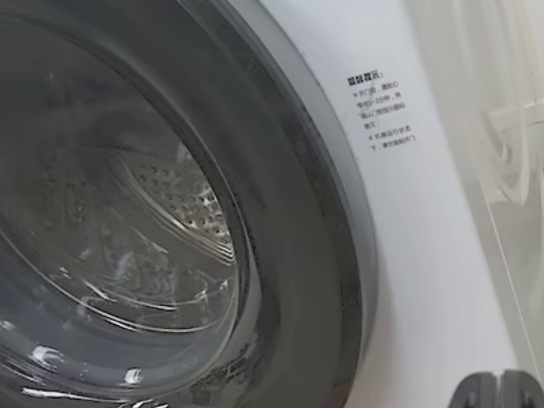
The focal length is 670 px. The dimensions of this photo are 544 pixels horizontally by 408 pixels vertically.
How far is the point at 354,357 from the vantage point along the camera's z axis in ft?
1.498

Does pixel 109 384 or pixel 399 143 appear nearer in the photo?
pixel 399 143

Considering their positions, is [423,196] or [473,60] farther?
[473,60]

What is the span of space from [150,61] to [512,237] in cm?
29.3

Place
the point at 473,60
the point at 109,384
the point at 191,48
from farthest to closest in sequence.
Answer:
the point at 109,384
the point at 473,60
the point at 191,48

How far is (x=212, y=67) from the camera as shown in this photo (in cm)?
41.6

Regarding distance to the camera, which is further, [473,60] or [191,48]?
[473,60]

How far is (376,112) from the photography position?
0.434 meters

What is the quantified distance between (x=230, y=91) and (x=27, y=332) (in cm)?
36.8

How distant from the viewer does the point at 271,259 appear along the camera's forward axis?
0.464 metres

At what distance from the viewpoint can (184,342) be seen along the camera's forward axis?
0.619 meters

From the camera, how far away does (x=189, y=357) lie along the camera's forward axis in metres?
0.600

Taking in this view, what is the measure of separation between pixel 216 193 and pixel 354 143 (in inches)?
3.74

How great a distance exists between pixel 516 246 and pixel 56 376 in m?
0.421

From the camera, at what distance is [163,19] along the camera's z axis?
0.421 metres

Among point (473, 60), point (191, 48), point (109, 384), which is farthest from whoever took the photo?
point (109, 384)

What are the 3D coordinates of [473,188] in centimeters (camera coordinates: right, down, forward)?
(13.5, -1.4, 45.4)

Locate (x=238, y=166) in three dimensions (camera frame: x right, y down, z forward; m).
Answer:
(-0.019, -0.022, 0.445)

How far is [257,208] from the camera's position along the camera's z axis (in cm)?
45.3

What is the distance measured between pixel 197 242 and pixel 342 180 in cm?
19.0

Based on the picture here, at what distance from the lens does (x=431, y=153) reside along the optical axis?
0.429 metres

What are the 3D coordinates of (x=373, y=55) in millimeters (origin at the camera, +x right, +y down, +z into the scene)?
(60, -89, 422)

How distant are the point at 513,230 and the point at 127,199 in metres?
0.319
